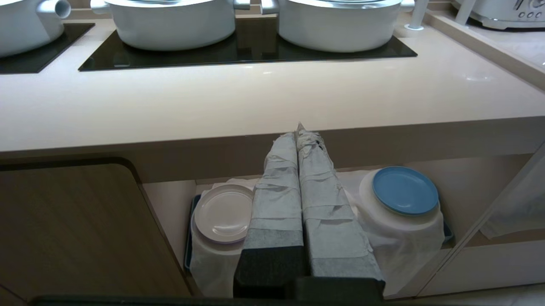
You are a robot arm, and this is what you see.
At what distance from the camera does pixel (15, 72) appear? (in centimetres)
58.8 centimetres
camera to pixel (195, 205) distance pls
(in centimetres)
85.6 centimetres
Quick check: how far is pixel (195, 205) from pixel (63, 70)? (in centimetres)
48.2 centimetres
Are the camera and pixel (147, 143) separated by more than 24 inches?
no
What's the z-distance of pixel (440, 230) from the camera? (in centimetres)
79.9 centimetres
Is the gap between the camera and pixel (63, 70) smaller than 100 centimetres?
yes
